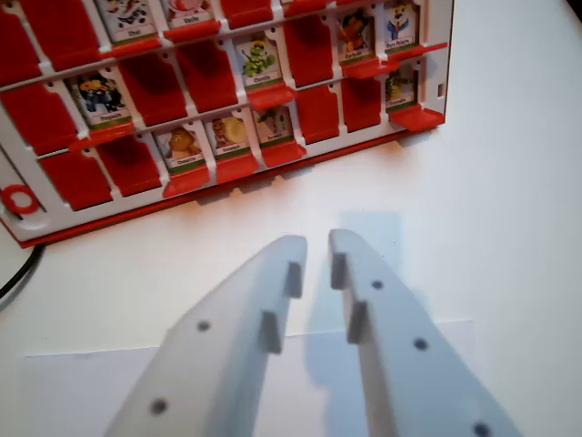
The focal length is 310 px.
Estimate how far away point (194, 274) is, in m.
0.216
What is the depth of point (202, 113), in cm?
19.4
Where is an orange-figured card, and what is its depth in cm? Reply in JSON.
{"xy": [355, 35], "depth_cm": 20.0}
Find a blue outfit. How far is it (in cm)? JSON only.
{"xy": [396, 29], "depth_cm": 20.4}
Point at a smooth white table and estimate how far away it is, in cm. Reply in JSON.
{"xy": [509, 182], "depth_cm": 24.0}
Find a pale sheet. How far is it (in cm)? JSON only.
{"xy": [91, 382], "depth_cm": 19.8}
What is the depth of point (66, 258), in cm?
21.6
